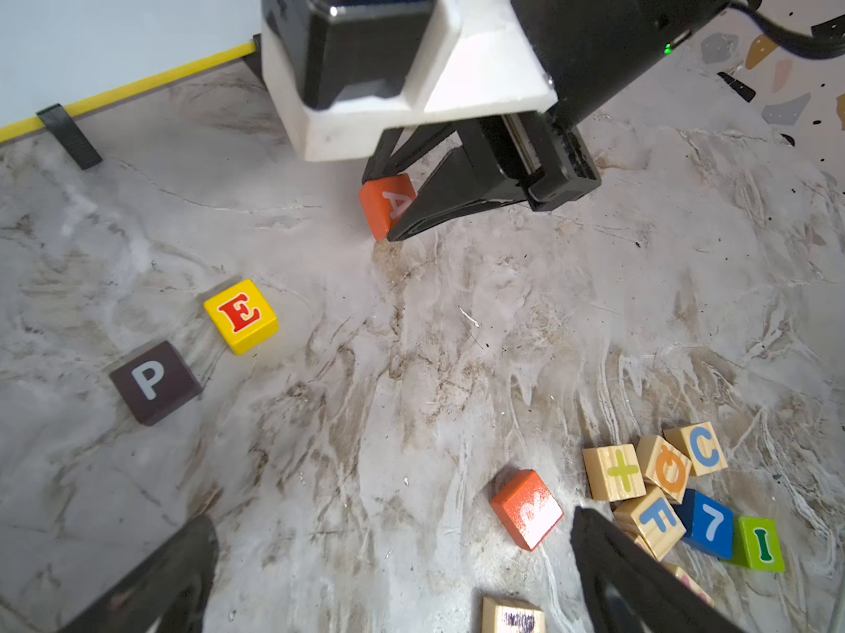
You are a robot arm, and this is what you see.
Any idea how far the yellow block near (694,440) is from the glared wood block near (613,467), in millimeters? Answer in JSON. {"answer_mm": 72}
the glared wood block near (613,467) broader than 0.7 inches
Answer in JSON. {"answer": true}
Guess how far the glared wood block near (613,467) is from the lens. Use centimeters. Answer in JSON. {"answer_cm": 22}
